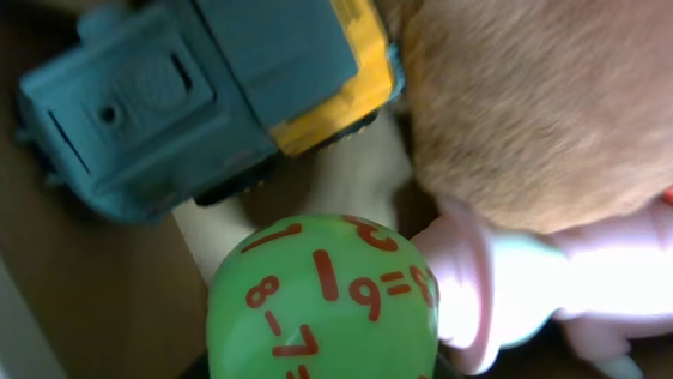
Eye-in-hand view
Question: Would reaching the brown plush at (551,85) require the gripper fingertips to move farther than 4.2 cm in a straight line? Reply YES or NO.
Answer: YES

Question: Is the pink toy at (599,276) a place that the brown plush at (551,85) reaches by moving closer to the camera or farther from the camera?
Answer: farther

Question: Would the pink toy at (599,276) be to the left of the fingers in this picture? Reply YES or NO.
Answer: NO

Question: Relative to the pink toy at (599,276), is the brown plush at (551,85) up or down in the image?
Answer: up

